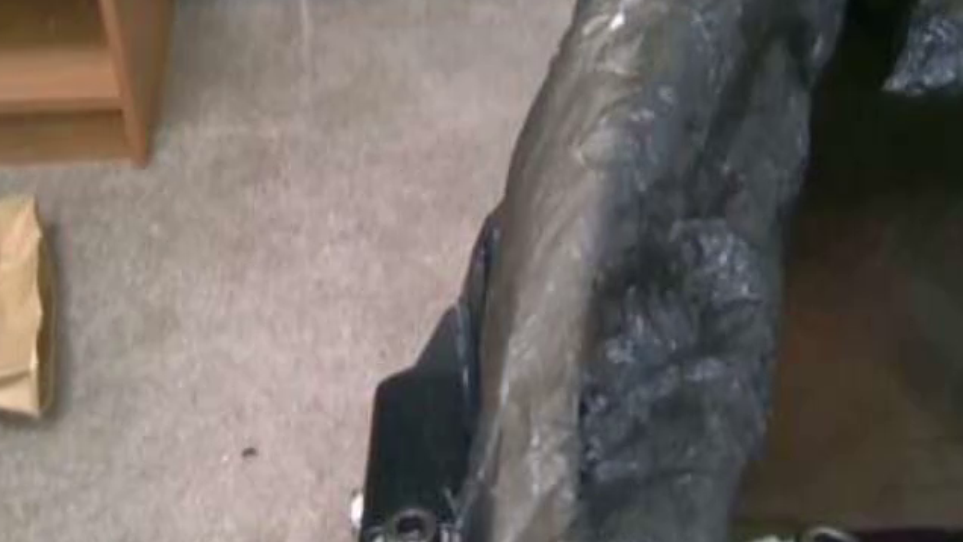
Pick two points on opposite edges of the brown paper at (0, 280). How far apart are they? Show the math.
Real size ≈ 19.0 cm
Edges: (0, 199), (0, 409)
Size in the image = 409 - 199 = 210 px
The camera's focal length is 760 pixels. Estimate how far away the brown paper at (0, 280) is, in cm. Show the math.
Distance from the camera = focal length * real size / size in the image = 760 * 19.0 / 210 = 68.8 cm
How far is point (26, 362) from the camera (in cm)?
66.6
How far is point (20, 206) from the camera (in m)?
0.763
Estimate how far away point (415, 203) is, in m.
0.888
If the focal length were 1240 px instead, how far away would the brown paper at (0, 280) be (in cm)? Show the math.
Distance from the camera = focal length * real size / size in the image = 1240 * 19.0 / 210 = 112.2 cm
